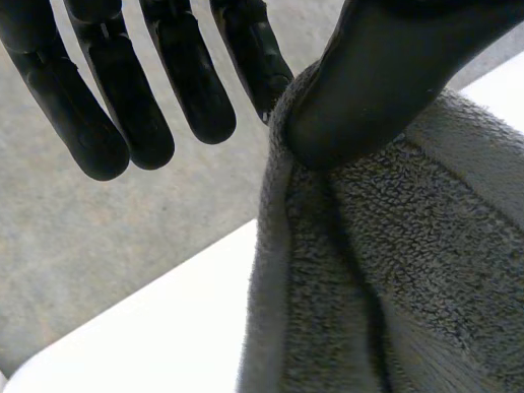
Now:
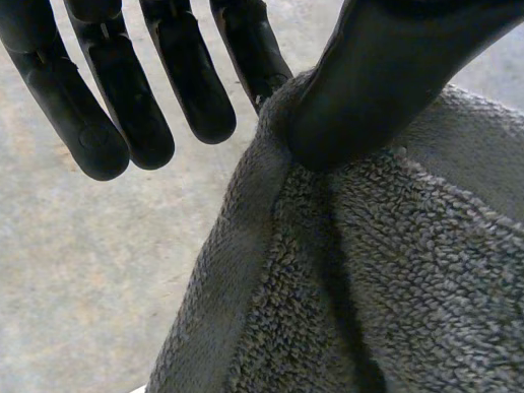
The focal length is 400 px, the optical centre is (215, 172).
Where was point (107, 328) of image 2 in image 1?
[120, 226]
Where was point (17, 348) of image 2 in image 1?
[37, 254]
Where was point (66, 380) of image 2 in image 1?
[90, 277]
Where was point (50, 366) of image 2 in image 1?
[72, 266]
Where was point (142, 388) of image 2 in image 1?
[163, 276]
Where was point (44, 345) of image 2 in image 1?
[62, 249]
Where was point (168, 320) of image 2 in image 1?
[178, 212]
